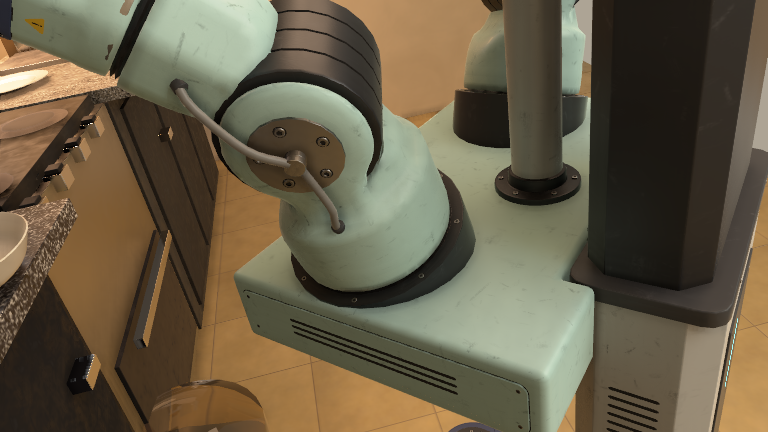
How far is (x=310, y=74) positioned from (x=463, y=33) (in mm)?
3262

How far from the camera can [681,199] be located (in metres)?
0.42

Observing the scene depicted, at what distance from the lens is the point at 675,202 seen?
42.8 centimetres

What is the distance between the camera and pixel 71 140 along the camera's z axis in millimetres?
1418

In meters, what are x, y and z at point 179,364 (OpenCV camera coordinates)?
(-0.622, 0.452, 1.810)

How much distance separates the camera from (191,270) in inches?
85.84

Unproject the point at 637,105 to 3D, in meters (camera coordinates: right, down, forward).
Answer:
(0.174, -0.076, 0.408)

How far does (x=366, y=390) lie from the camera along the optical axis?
5.895 feet

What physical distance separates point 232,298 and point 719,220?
81.74 inches

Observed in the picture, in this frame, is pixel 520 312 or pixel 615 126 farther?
pixel 520 312

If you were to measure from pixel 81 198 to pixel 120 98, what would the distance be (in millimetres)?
449

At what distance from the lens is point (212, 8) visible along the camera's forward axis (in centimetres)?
36.3

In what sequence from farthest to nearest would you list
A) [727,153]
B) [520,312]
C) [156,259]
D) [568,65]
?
[156,259] → [568,65] → [520,312] → [727,153]

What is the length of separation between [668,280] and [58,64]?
221.5 cm

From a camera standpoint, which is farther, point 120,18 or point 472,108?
point 472,108

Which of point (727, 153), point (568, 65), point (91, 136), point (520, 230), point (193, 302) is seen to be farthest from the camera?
point (193, 302)

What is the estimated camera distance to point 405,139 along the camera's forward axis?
0.48 m

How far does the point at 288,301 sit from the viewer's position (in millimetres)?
545

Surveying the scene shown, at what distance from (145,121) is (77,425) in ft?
3.98

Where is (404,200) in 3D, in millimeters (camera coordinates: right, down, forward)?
(16, -12, 454)

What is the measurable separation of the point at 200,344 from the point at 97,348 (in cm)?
82.0

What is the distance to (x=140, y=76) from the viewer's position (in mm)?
368
